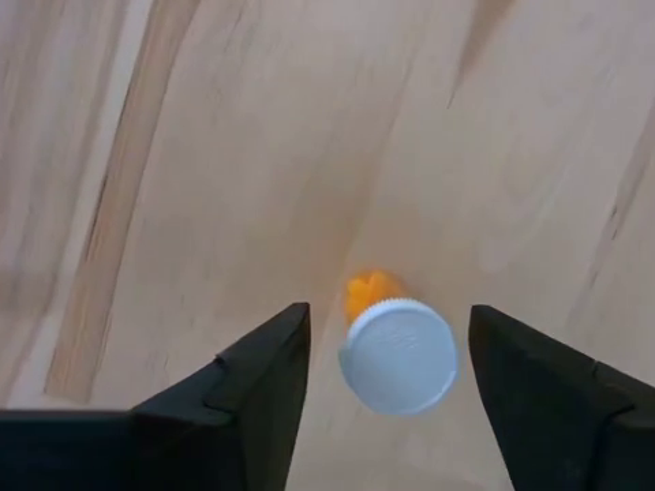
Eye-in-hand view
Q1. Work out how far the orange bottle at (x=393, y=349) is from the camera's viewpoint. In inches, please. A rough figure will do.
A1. 4 inches

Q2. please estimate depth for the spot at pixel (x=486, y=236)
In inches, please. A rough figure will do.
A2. 7 inches

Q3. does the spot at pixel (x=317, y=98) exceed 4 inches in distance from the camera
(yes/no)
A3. Yes

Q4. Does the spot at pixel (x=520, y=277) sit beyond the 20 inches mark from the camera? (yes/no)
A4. No

